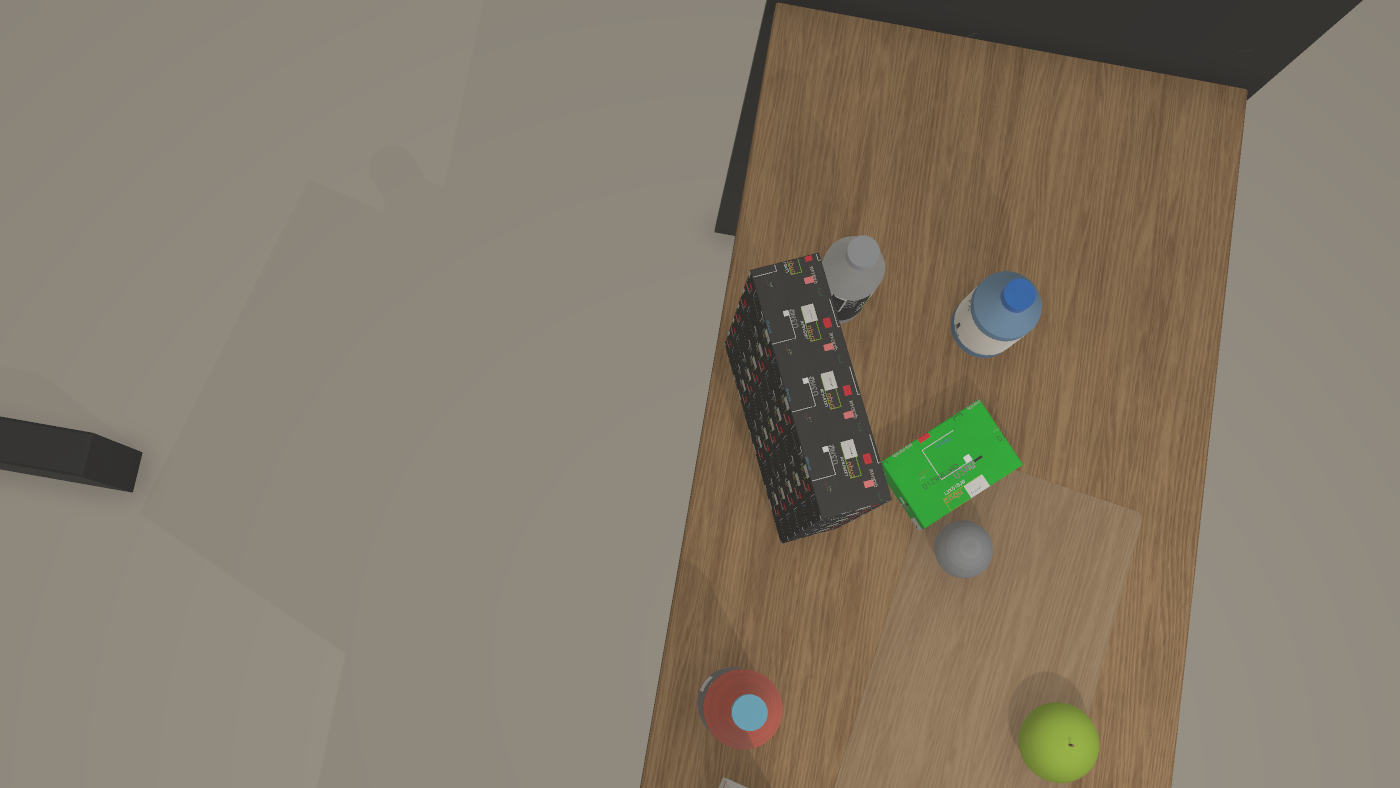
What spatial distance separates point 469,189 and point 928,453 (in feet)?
3.967

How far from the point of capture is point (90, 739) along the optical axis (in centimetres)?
221.5

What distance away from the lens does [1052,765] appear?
1353 millimetres

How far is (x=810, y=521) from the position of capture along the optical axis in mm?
1208

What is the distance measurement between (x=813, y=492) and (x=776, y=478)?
19.5cm

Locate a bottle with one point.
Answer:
(739, 707)

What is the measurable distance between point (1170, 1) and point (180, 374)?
1.623 m

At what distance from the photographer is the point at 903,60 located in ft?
5.027

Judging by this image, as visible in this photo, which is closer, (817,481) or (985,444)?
(817,481)

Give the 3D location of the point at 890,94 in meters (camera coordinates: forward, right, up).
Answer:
(1.525, 0.201, 0.316)

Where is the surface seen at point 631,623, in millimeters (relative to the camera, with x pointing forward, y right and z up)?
(2289, -109, -364)

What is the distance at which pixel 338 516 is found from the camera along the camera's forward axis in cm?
229.3

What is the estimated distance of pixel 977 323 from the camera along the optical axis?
54.90 inches

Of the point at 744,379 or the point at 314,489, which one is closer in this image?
the point at 744,379

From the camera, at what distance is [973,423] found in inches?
56.52

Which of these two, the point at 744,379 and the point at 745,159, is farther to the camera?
the point at 745,159

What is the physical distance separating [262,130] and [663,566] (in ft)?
3.211

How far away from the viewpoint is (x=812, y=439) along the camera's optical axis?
115.6 cm
